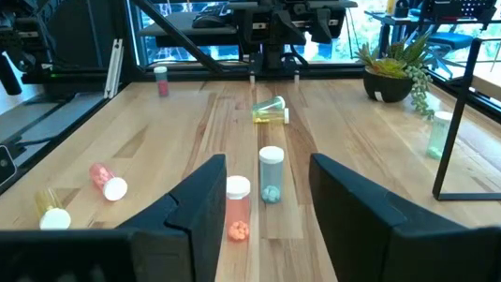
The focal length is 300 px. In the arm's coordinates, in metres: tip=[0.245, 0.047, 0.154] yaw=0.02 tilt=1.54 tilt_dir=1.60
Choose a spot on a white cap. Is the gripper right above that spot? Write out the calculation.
White cap: at (116, 186)
Spot straight below the gripper: below the picture
Error right in the picture ≈ -0.165 m
Error up in the picture ≈ 0.201 m
Picture right, in the arm's axes = (cos(yaw), sin(yaw)) = (cos(0.02), sin(0.02)) = (1.000, 0.020)
Picture up, in the arm's axes = (-sin(yaw), cos(yaw)) = (-0.020, 1.000)
Move = error right × picture right + error up × picture up = -0.165 × (1.000, 0.020) + 0.201 × (-0.020, 1.000) = (-0.169, 0.198) m
New position = tip + move = (0.245, 0.047) + (-0.169, 0.198) = (0.076, 0.245) m
Length of the move = √((-0.169)² + 0.198²) = 0.260 m
Lined up (within 0.02 m)? 0.260 ≥ 0.02, so no
